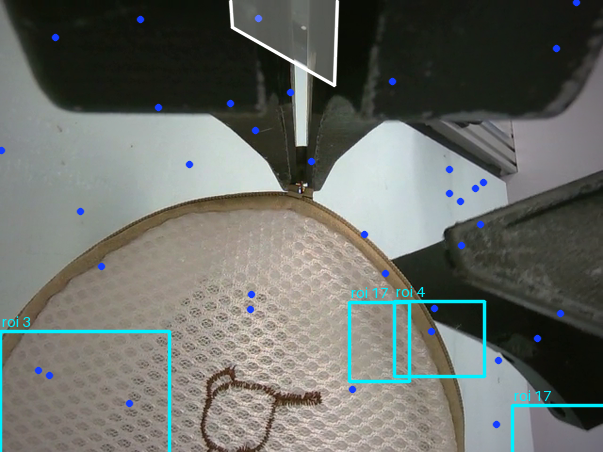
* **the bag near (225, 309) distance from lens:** 131mm.
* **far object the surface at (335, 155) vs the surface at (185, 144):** The surface at (185, 144).
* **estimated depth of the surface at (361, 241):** 143mm.
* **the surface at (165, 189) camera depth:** 258mm.
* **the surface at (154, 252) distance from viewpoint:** 137mm.
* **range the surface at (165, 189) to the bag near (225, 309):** 153mm.
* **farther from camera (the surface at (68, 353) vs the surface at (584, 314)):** The surface at (68, 353).
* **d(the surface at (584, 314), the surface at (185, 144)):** 254mm.
